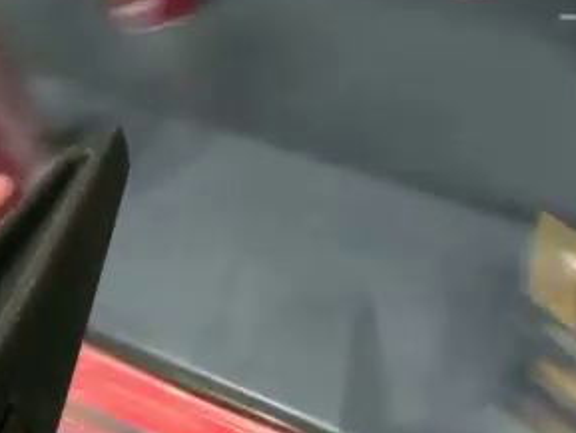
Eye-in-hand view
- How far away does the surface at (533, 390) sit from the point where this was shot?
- 0.290 metres or so.
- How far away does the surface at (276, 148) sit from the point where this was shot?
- 0.383 metres or so.
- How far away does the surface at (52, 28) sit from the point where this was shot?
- 0.460 metres or so.
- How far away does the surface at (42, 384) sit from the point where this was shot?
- 0.090 metres or so.
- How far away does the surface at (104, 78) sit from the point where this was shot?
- 0.432 metres or so.
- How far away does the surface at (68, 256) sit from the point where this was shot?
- 0.099 metres or so.
